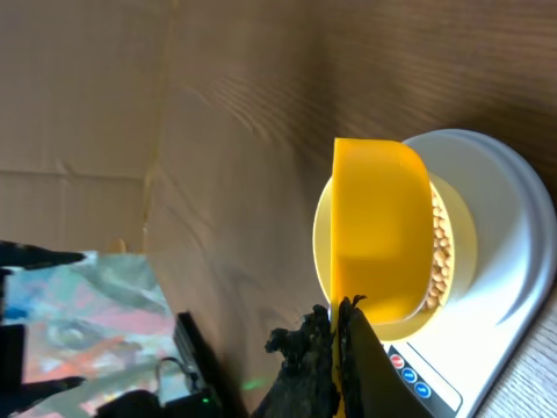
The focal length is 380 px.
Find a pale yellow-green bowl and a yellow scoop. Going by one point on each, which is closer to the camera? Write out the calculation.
Pale yellow-green bowl: at (457, 233), depth ≈ 19.7 cm
Yellow scoop: at (382, 209), depth ≈ 11.7 cm
Comparison: 11.7 < 19.7
Closer to the camera: yellow scoop
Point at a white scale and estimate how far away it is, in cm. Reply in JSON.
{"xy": [449, 360], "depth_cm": 26.1}
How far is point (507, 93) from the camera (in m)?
0.25
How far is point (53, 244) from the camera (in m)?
0.87
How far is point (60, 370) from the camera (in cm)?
102.1
